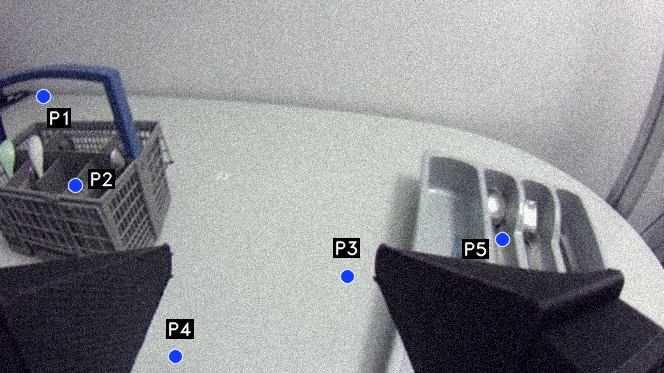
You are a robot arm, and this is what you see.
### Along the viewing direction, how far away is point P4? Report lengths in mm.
250 millimetres.

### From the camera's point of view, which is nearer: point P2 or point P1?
Point P2.

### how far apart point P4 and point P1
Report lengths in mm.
897 millimetres.

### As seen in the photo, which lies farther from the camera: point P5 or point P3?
Point P5.

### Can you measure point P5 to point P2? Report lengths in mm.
518 millimetres.

